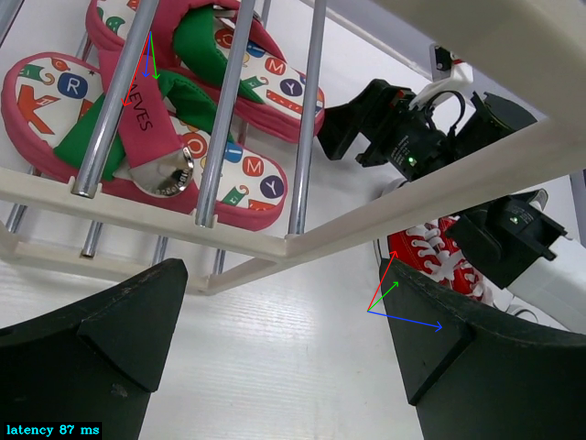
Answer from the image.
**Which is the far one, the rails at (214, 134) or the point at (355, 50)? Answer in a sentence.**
Of the rails at (214, 134) and the point at (355, 50), the camera is farther from the point at (355, 50).

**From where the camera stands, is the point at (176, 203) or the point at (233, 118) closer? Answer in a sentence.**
Of the point at (233, 118) and the point at (176, 203), the one nearer the lens is the point at (176, 203).

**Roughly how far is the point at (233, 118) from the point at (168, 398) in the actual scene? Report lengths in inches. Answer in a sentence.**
Going straight from the point at (233, 118) to the point at (168, 398) covers 12.0 inches.

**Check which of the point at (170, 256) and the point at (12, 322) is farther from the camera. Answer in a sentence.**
Of the point at (170, 256) and the point at (12, 322), the more remote from the camera is the point at (170, 256).

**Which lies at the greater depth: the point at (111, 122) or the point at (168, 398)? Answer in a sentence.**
When the point at (111, 122) and the point at (168, 398) are compared by camera distance, the farther is the point at (168, 398).

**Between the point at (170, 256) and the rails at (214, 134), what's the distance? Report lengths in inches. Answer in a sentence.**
As the crow flies, the point at (170, 256) to the rails at (214, 134) is 7.5 inches.

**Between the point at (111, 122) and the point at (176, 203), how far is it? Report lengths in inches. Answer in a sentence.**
distance from the point at (176, 203) to the point at (111, 122) is roughly 5.3 inches

